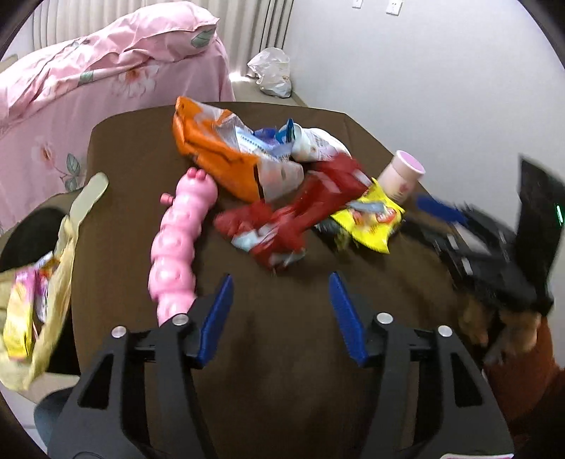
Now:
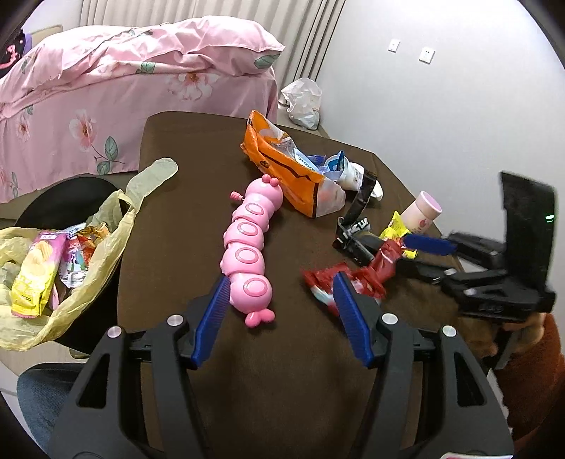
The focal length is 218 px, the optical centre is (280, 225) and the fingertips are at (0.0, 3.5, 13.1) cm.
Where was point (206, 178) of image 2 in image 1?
[141, 184]
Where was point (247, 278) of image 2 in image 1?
[171, 298]
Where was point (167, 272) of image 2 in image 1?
[105, 300]
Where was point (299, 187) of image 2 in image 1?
[237, 173]
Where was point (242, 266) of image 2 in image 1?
[164, 286]
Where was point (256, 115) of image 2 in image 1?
[183, 101]
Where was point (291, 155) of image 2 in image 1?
[232, 134]
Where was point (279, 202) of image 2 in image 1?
[212, 197]
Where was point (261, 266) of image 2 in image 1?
[188, 280]
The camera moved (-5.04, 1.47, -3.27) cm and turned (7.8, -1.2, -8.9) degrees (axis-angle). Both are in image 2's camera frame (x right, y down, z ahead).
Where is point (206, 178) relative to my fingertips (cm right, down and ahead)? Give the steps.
Match in image 1: (141, 184)
Lens distortion: too large to triangulate
Depth by eye: about 23.0 cm
Right of the camera: about -8.2 cm
Down from the camera: about -5.2 cm
Offset = (right, down, depth) - fingertips = (-8.2, -5.2, 23.0) - (0.0, 3.5, 13.1) = (-8.2, -8.7, 9.9) cm
Would closing now pinch that exact spot? no
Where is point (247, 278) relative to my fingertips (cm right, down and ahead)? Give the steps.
Match in image 1: (171, 298)
Lens distortion: too large to triangulate
Depth by eye: about 14.4 cm
Right of the camera = (x - centre x) * depth / focal length = (247 - 280) * 14.4 / 218 = -2.2 cm
Down from the camera = (y - centre y) * depth / focal length = (278 - 225) * 14.4 / 218 = 3.5 cm
Offset = (right, down, depth) - fingertips = (-2.2, 3.5, 14.4) - (0.0, 3.5, 13.1) = (-2.2, 0.0, 1.3) cm
Would closing now pinch that exact spot? maybe
